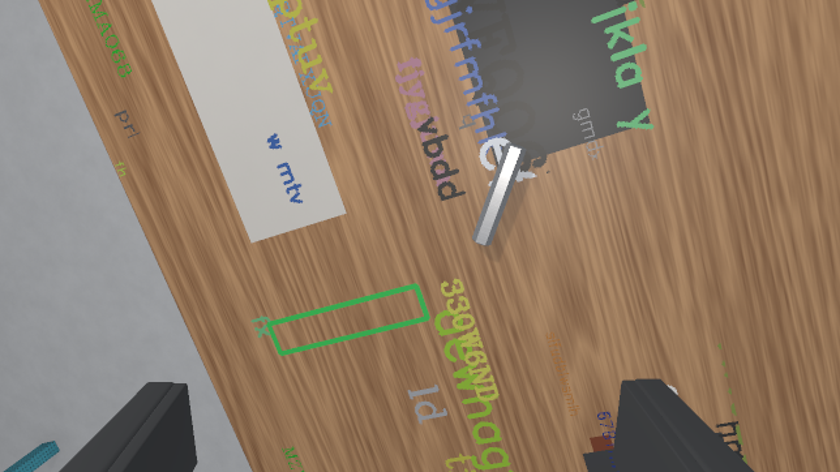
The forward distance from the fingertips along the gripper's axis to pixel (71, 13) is 259 millimetres.
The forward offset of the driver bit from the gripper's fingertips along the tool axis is 201 millimetres.
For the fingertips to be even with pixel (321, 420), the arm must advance 234 millimetres.
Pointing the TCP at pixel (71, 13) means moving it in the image up.
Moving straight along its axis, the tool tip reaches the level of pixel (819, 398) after 175 millimetres.
